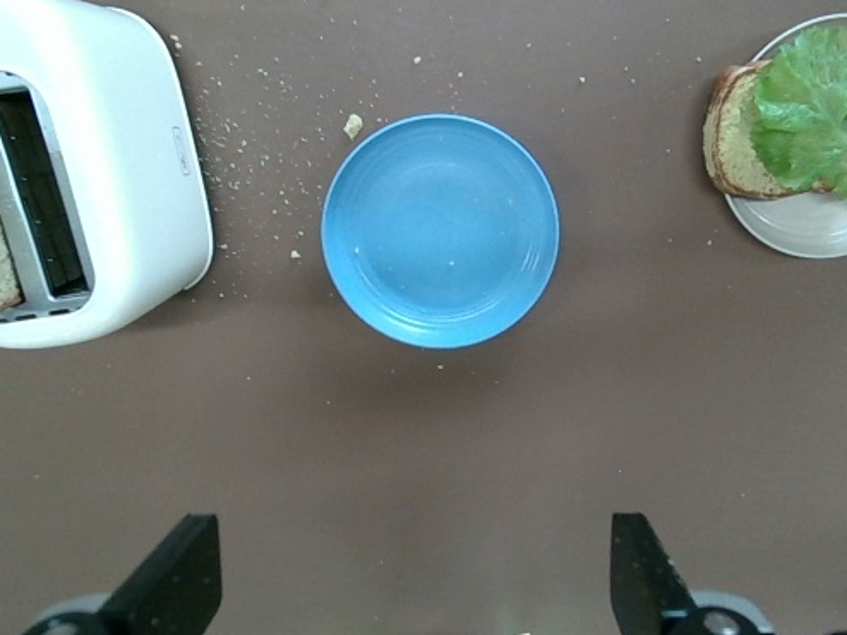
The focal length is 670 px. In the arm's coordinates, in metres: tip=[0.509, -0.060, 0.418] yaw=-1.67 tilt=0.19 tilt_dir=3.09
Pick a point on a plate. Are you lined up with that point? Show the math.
Plate: pixel (441, 230)
Going straight down, the gripper lands at: (442, 215)
Offset right in the image ≈ -0.002 m
Offset up in the image ≈ -0.013 m
Image right, in the arm's axes = (cos(yaw), sin(yaw)) = (cos(-1.67), sin(-1.67)) = (-0.099, -0.995)
Image up, in the arm's axes = (-sin(yaw), cos(yaw)) = (0.995, -0.099)
Move = offset right × image right + offset up × image up = -0.002 × (-0.099, -0.995) + (-0.013) × (0.995, -0.099) = (-0.013, 0.003) m
Target = tip + move = (0.509, -0.060) + (-0.013, 0.003) = (0.496, -0.057) m
Length of the move = √((-0.013)² + 0.003²) = 0.013 m
Lined up (within 0.02 m)? 0.013 < 0.02, so yes
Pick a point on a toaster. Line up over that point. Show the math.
Toaster: pixel (64, 84)
Going straight down, the gripper lands at: (442, 215)
Offset right in the image ≈ -0.219 m
Offset up in the image ≈ 0.112 m
Image right, in the arm's axes = (cos(yaw), sin(yaw)) = (cos(-1.67), sin(-1.67)) = (-0.099, -0.995)
Image up, in the arm's axes = (-sin(yaw), cos(yaw)) = (0.995, -0.099)
Move = offset right × image right + offset up × image up = -0.219 × (-0.099, -0.995) + 0.112 × (0.995, -0.099) = (0.133, 0.207) m
Target = tip + move = (0.509, -0.060) + (0.133, 0.207) = (0.642, 0.147) m
Length of the move = √(0.133² + 0.207²) = 0.246 m
Lined up before moving (within 0.02 m)? 0.246 ≥ 0.02, so no
